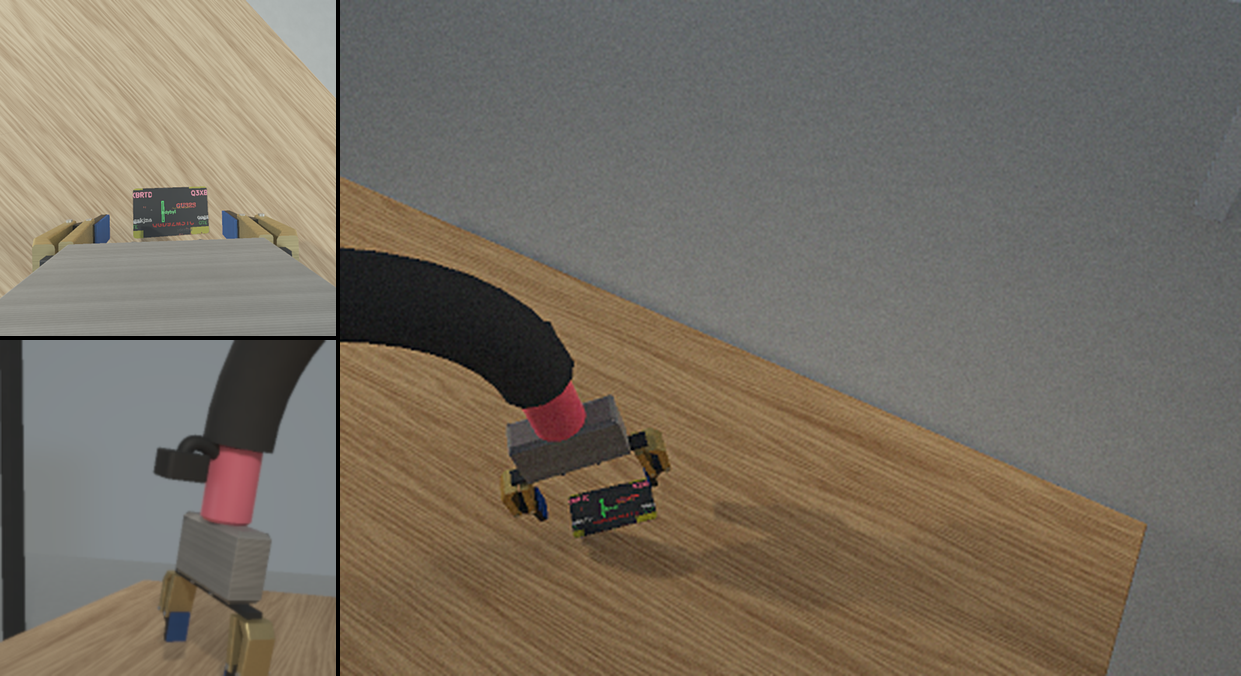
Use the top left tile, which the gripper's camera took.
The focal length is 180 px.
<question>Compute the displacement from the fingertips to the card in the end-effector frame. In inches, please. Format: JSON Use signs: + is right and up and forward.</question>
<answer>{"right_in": 0.2, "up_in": 0.1, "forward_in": 1.4}</answer>
